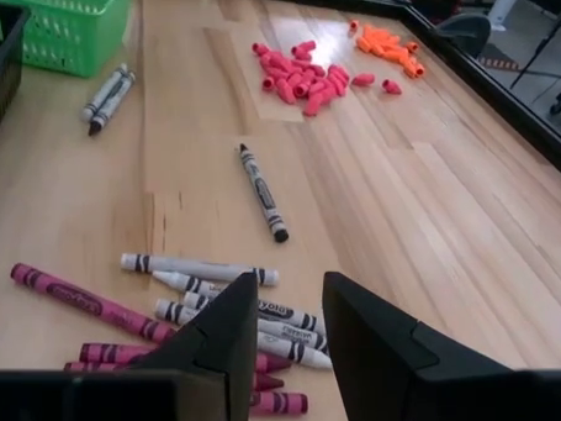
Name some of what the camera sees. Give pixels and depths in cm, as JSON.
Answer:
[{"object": "single dark crayon", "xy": [264, 189], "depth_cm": 26.2}]

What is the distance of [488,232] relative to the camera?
30.2 cm

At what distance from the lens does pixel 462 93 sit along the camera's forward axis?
48.1 centimetres

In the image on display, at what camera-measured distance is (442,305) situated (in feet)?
0.79

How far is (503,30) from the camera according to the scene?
353.3 centimetres

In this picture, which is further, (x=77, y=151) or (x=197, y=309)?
(x=77, y=151)

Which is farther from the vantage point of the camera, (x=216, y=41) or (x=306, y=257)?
(x=216, y=41)

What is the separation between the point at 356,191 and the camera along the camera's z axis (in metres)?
0.30

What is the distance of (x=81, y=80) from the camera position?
12.15 inches

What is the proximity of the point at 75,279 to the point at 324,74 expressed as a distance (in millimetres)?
314

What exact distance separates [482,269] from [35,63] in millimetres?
360

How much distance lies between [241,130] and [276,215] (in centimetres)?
10.0

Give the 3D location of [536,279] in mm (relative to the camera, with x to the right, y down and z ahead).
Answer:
(173, 47, 278)

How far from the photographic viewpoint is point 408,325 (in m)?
0.07

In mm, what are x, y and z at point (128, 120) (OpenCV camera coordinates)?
(-111, -66, 288)

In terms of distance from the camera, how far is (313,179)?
293 millimetres

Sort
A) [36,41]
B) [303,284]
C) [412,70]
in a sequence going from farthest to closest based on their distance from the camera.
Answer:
1. [412,70]
2. [36,41]
3. [303,284]

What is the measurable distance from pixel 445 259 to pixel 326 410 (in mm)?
139
